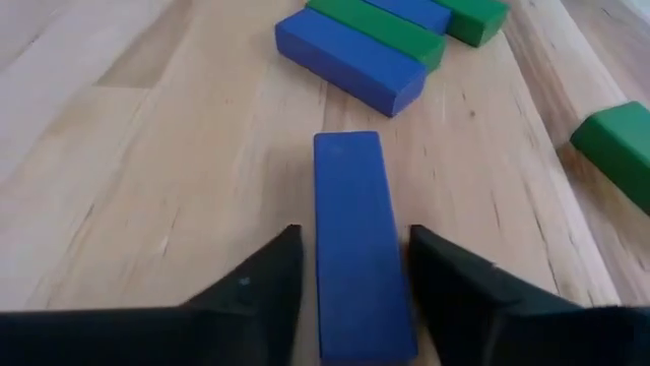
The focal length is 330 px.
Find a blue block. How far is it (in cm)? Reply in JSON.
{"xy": [367, 67], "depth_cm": 12.6}
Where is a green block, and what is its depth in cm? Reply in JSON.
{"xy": [610, 137], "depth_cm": 11.1}
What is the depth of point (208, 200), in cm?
10.3
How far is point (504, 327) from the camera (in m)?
0.06
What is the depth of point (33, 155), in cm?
11.1
